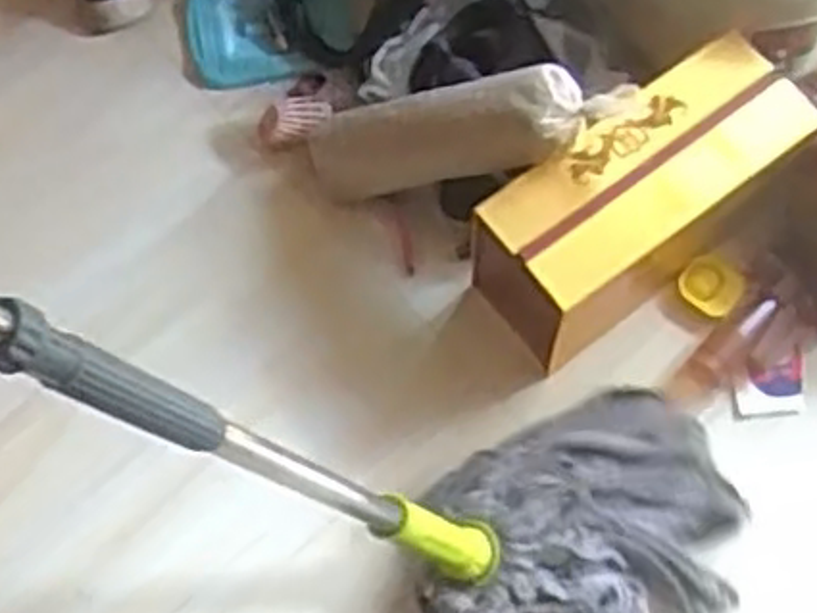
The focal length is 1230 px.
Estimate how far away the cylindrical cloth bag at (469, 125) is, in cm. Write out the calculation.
Edge pixels: (309, 165), (636, 91)
Real span ~ 31.0 cm
Span in the image = sqrt((636 - 309)**2 + (165 - 91)**2) = 335 px
Depth = focal length * real span / span in the image = 1230 * 31.0 / 335 = 113.8 cm
